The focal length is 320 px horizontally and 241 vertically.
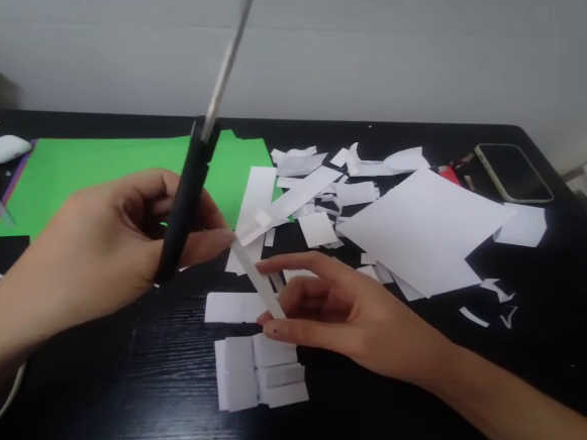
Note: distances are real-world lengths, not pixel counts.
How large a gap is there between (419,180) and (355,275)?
0.299 meters

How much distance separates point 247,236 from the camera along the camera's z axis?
385 millimetres

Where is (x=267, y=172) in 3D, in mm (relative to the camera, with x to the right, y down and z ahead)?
(-37, -90, 456)

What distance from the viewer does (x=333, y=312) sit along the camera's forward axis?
0.836ft

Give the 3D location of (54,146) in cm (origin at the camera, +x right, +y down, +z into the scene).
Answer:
(-34.8, -14.3, 45.4)

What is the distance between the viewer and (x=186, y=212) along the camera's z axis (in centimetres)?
15.5

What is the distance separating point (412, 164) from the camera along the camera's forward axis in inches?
19.24

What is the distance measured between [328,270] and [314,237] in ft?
0.519

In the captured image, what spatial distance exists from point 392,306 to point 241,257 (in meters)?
0.110

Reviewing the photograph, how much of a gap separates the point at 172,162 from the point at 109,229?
0.351 metres

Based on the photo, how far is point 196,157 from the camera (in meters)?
0.146

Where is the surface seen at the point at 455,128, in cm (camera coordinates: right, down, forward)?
(27.5, -20.6, 56.2)

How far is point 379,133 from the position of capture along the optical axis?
0.547m

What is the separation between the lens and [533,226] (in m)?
0.433

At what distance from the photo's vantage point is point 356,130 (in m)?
0.555

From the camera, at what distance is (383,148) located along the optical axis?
0.519 meters

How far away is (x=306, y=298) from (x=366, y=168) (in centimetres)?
30.9

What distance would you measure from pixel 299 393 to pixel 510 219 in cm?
37.5
